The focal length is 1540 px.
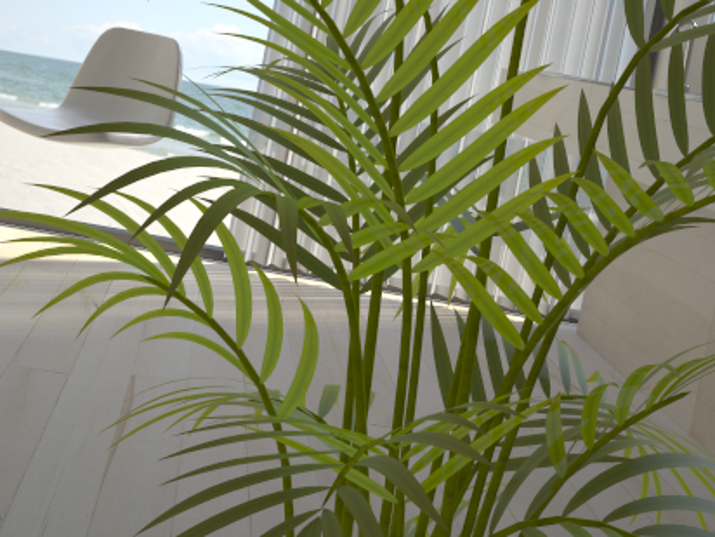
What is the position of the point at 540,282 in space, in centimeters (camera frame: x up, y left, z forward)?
(-1, -13, 110)

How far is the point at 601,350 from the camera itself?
455 cm

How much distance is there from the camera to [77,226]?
44.5 inches

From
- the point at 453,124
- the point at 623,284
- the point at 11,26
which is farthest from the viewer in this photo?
the point at 11,26

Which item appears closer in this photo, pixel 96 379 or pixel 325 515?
pixel 325 515

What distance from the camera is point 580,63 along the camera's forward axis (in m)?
4.80

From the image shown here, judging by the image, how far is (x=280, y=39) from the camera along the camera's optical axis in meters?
4.72

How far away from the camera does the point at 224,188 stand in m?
15.2

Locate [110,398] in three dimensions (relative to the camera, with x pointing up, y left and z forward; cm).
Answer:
(-24, 47, 303)

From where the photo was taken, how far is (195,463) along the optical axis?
8.90 ft

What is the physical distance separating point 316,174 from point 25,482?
8.23ft

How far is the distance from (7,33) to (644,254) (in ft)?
37.5

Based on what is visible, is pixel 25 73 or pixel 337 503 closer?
pixel 337 503

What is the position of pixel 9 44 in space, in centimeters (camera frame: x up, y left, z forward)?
(214, 332, 1473)

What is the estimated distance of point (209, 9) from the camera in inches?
586

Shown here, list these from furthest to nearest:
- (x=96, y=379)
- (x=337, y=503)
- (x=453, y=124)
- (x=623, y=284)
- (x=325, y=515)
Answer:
(x=623, y=284) → (x=96, y=379) → (x=337, y=503) → (x=453, y=124) → (x=325, y=515)

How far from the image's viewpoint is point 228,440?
3.39ft

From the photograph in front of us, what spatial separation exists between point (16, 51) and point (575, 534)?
14.2m

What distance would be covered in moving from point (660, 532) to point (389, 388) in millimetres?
2444

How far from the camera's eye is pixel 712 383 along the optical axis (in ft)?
11.7

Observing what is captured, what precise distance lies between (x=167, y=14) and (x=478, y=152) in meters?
14.1

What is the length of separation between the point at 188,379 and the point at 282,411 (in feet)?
7.09

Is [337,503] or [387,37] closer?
[387,37]
